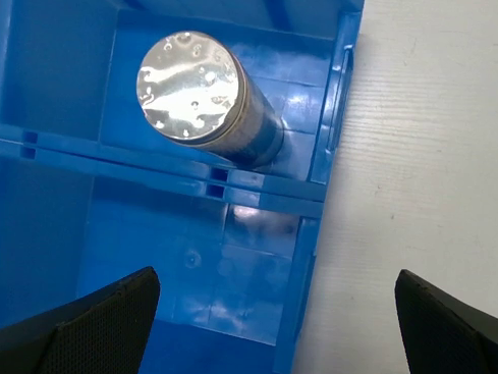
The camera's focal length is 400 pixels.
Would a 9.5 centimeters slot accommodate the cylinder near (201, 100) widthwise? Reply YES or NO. YES
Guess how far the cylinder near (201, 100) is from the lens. Approximately 20.7 centimeters.
